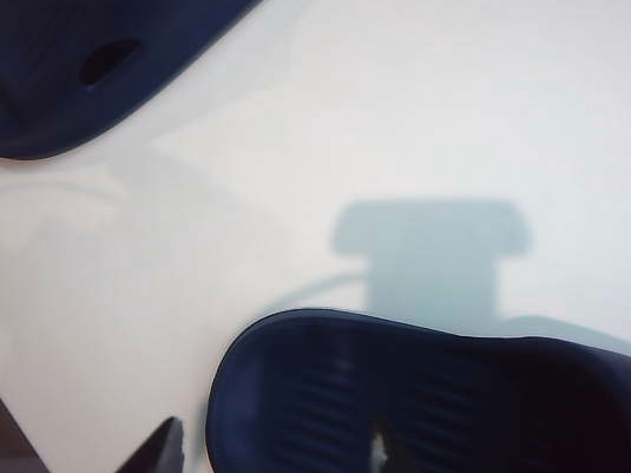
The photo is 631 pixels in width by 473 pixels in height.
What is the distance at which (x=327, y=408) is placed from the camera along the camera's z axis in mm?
219

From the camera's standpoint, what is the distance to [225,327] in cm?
25.9

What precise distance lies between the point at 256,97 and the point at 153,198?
0.08 meters

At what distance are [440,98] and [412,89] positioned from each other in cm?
1.5

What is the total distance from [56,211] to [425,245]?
20.2 cm

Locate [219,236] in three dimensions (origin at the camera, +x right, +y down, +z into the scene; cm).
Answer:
(-4.8, 0.0, 27.2)

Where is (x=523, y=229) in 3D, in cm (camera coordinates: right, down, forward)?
(9.2, -0.3, 23.5)

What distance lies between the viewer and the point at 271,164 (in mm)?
274

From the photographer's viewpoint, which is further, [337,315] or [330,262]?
[330,262]

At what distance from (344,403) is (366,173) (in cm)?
10.7

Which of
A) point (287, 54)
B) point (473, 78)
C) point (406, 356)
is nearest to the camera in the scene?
point (406, 356)

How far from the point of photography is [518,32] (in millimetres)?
258

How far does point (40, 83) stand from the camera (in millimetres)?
271

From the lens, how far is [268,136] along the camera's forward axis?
0.916 ft

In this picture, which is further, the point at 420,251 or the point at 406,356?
the point at 420,251

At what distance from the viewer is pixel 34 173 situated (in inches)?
12.26

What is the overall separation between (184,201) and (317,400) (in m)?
0.13

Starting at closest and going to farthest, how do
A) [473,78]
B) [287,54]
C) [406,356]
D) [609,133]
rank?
[406,356], [609,133], [473,78], [287,54]

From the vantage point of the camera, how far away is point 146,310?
0.27m

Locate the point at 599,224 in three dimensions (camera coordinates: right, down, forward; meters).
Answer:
(0.122, -0.005, 0.228)

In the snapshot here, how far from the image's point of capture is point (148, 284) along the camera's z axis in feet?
0.90

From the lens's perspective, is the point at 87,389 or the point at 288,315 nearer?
the point at 288,315

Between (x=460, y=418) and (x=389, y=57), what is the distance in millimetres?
175
